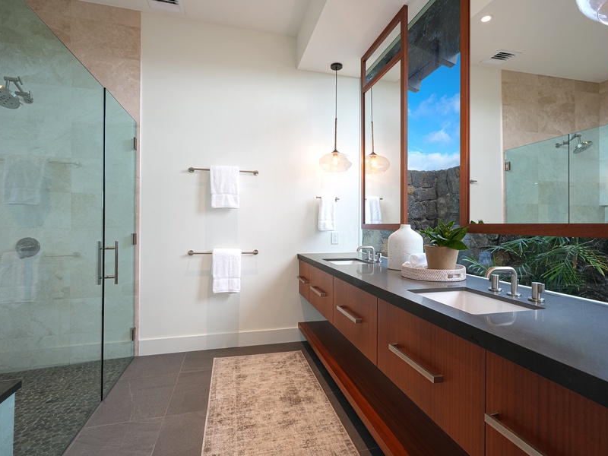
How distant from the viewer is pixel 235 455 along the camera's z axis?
151 centimetres

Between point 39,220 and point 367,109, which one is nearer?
point 39,220

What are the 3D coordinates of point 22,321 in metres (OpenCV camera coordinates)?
(-1.06, 0.35, 1.26)

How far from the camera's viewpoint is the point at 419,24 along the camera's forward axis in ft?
6.92

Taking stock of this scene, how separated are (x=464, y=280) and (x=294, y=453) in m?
1.14

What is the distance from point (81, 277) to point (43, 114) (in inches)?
33.4

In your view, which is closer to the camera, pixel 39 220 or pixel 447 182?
pixel 39 220

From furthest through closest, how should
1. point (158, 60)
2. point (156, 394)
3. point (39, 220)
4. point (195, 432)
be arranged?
point (158, 60) → point (156, 394) → point (195, 432) → point (39, 220)

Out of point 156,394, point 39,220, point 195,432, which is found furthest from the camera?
point 156,394

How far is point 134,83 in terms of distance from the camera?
270cm

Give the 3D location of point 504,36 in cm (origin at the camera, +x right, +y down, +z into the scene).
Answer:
(89, -85, 142)

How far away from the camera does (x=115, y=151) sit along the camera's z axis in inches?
90.5

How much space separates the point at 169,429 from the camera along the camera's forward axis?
173cm

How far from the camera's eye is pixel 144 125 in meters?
2.72

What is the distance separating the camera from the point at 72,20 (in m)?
2.63

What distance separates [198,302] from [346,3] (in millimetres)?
2506

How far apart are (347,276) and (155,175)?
1.90 metres

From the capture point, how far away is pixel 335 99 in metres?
3.12

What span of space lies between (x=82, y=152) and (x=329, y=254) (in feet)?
6.43

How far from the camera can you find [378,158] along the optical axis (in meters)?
2.65

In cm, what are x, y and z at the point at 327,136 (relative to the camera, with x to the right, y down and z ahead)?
(22, -87, 309)

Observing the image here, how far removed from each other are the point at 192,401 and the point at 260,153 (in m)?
1.98

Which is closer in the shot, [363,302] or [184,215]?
[363,302]
